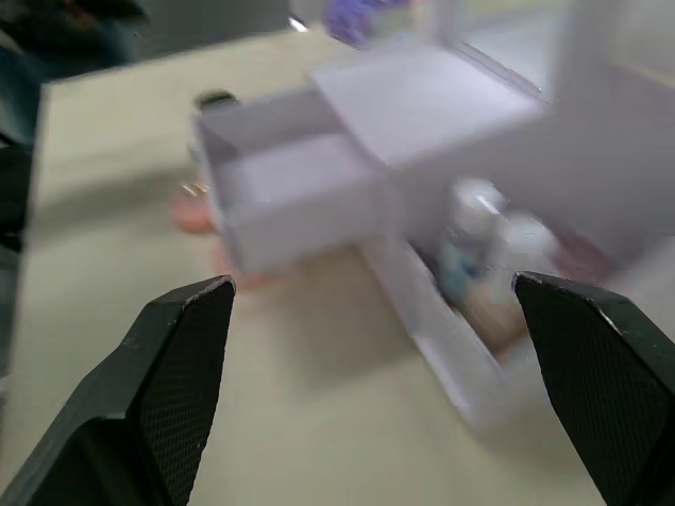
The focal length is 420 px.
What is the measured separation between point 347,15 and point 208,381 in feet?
2.400

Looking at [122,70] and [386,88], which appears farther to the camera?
[122,70]

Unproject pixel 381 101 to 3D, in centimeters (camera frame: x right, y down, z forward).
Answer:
(3.2, -11.0, 30.3)

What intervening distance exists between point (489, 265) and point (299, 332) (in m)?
0.149

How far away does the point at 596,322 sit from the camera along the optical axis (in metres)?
0.072

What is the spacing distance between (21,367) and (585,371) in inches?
15.07

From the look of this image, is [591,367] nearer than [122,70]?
Yes

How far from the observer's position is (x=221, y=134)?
0.339 metres

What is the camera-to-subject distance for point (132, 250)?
394 millimetres

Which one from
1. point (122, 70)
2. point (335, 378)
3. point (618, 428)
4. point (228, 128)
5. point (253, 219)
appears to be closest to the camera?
point (618, 428)

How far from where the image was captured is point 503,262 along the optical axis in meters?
0.210

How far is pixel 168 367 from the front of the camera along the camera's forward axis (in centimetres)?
6.5

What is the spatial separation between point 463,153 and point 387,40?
533mm

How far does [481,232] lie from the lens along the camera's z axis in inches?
8.90

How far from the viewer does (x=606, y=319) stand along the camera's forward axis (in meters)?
0.070

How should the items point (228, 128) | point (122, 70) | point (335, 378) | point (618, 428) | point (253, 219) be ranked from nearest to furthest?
point (618, 428)
point (253, 219)
point (335, 378)
point (228, 128)
point (122, 70)

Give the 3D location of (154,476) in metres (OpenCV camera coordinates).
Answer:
(-0.027, 0.033, 0.062)

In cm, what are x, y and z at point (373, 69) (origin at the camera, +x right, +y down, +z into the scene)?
(3.0, -15.1, 34.2)

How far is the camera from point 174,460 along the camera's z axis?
0.218 ft

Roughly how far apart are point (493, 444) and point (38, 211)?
19.43 inches

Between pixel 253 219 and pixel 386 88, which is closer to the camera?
pixel 253 219

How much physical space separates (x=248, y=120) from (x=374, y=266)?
157 mm

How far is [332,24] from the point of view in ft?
2.363
